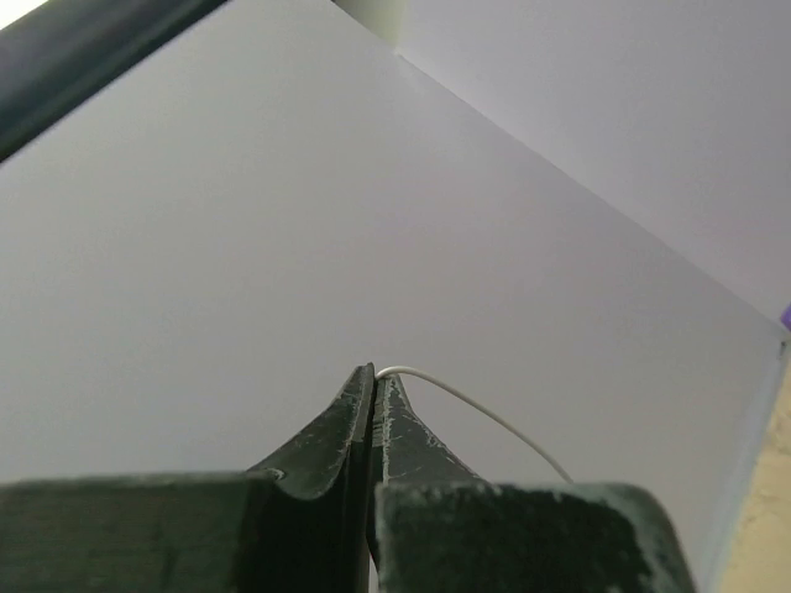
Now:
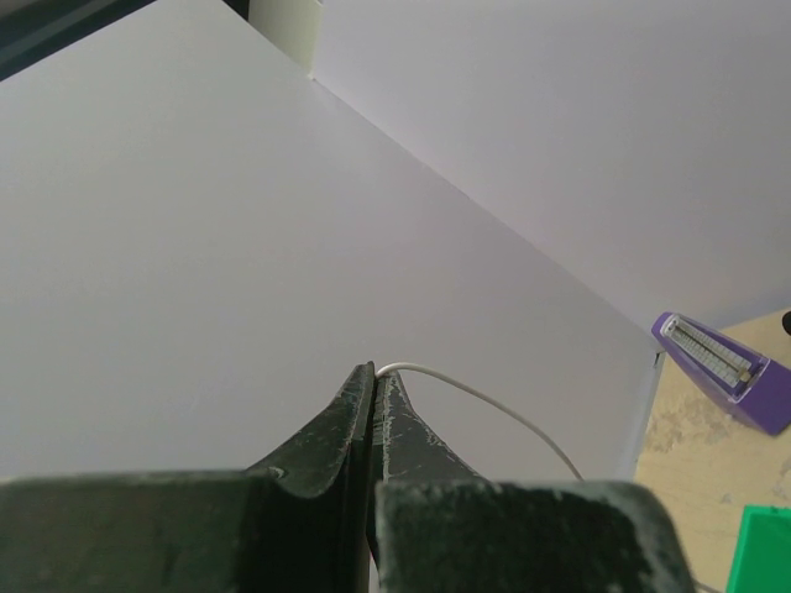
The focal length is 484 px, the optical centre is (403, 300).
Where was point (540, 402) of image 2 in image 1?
[641, 393]
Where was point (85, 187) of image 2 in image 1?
[187, 176]
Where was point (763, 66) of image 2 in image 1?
out of view
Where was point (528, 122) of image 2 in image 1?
[634, 87]
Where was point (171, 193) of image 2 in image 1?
[263, 179]
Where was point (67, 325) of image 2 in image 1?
[174, 308]
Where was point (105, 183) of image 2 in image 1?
[204, 172]
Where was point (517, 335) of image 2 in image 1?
[616, 321]
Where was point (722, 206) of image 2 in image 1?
out of view
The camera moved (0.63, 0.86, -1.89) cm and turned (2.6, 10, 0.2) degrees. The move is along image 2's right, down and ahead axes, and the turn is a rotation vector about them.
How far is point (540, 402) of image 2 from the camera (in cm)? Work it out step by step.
Match in image 1: (641, 393)
Lens distortion: small
With the camera's turn undone = (641, 393) rotated by (-2.6, -10, -0.2) degrees = (545, 408)
Shift in y = 408 - 402 = 6 px, too small to triangulate
Estimated depth ~ 87.1 cm
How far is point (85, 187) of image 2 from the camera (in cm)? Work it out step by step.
Match in image 1: (187, 176)
Lens distortion: small
With the camera's turn undone = (187, 176) rotated by (-2.6, -10, -0.2) degrees = (79, 189)
Shift in x = 79 - 85 = -6 px, too small to triangulate
Estimated depth ~ 71.0 cm
